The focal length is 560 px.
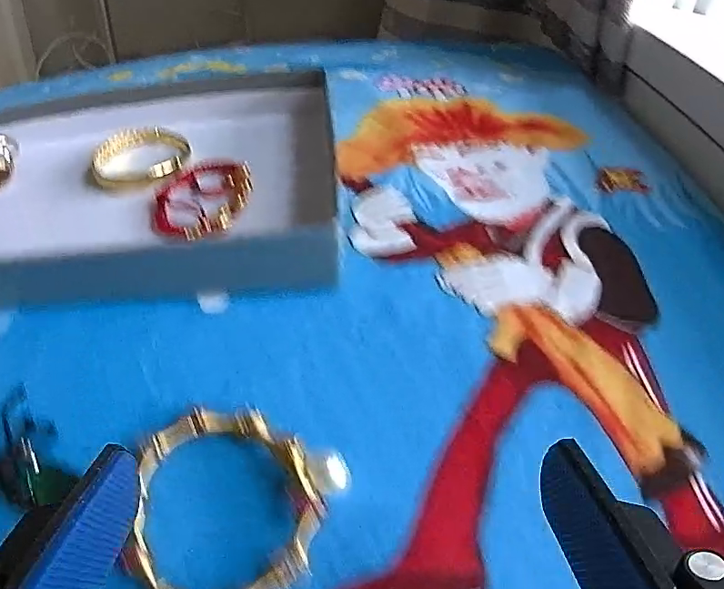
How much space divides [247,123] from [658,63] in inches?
11.38

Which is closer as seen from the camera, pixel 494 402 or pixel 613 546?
pixel 613 546

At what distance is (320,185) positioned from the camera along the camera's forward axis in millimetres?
277

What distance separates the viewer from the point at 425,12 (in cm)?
59.1

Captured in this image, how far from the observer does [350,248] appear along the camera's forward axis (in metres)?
0.252

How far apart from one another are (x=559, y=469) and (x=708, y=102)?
305 mm

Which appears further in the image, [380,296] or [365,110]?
[365,110]

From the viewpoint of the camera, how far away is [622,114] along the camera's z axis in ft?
1.234

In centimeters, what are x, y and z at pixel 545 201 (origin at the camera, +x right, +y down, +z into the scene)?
(9.7, -4.9, 28.4)

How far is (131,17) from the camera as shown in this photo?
819 millimetres

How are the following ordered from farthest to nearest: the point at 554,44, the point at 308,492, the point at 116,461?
the point at 554,44 → the point at 308,492 → the point at 116,461

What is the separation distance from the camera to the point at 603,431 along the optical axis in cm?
18.3

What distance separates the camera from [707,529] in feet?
0.501

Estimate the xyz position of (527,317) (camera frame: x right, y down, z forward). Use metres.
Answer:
(0.068, 0.009, 0.223)

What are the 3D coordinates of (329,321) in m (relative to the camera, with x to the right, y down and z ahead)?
(-0.013, 0.011, 0.219)

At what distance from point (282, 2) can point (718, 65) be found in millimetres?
738

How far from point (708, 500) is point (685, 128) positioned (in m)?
0.263

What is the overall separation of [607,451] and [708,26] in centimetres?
42.8

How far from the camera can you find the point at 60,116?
32.5cm

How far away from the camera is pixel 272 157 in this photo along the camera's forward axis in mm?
307

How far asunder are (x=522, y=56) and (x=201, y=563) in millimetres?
459

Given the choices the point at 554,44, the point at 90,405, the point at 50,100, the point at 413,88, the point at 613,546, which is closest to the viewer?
the point at 613,546

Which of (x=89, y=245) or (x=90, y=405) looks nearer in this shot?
(x=90, y=405)
